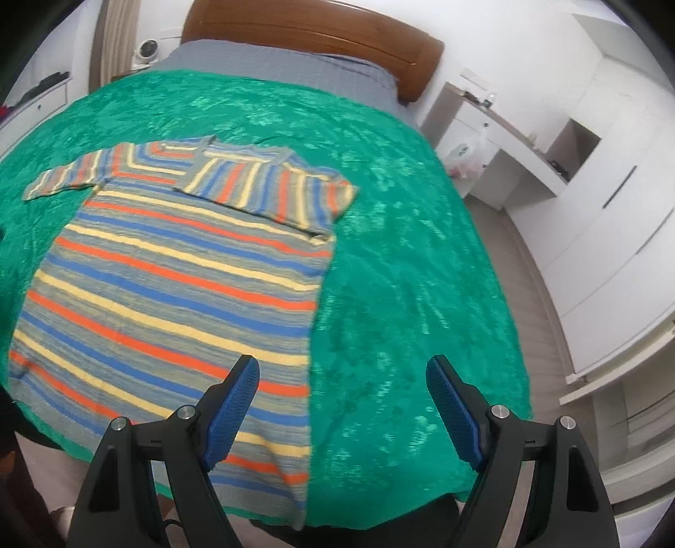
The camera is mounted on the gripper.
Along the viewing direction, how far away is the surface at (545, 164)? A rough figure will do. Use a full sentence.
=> Along the camera's viewing axis, the surface at (545, 164) is 1.3 metres out.
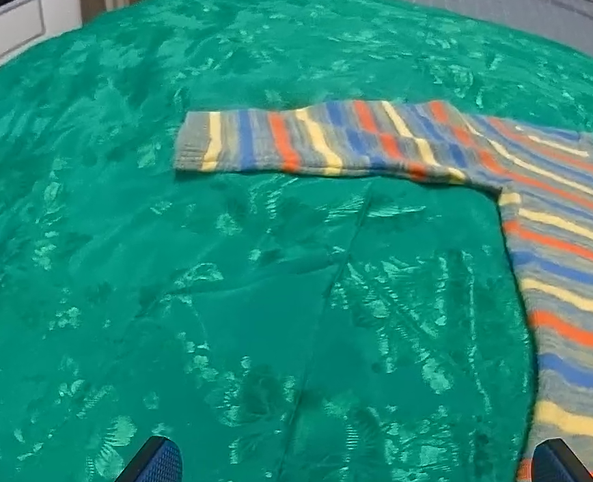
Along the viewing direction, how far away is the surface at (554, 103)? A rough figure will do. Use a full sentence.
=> Along the camera's viewing axis, the surface at (554, 103) is 0.5 metres out.
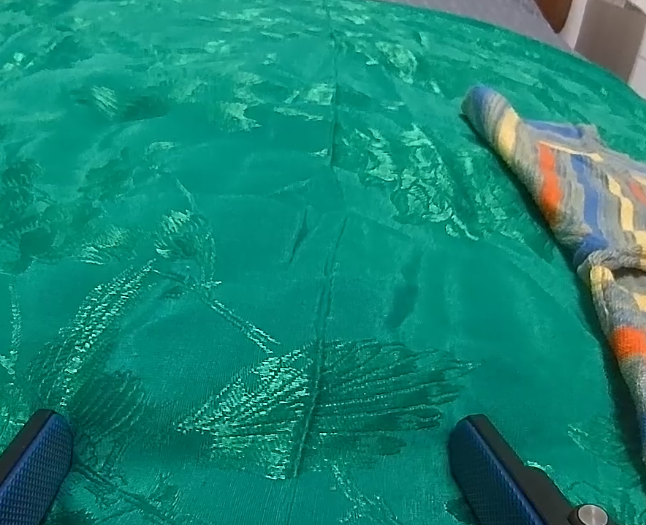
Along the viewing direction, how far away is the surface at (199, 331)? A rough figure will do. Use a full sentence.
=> Along the camera's viewing axis, the surface at (199, 331) is 0.1 metres out.
